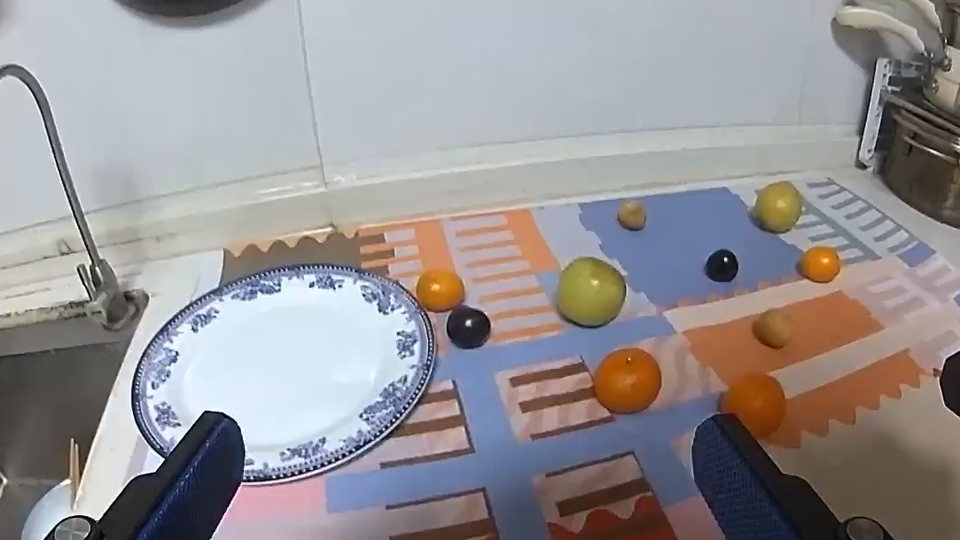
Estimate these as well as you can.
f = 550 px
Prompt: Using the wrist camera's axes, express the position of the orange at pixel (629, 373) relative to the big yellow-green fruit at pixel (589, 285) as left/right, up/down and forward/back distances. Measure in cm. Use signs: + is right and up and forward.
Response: [+1.1, -4.9, -6.2]

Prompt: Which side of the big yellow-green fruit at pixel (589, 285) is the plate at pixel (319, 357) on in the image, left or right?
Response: left

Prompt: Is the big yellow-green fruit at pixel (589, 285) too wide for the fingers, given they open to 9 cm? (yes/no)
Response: No.

